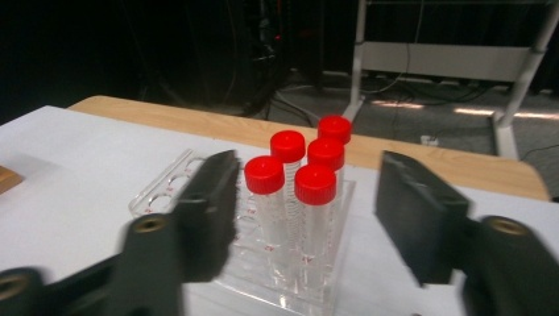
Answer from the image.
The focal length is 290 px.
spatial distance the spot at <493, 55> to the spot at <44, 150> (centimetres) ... 166
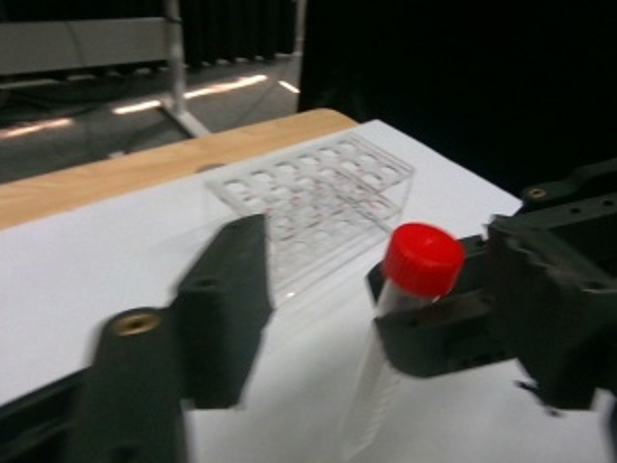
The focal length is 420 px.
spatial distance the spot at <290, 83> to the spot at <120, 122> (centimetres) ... 93
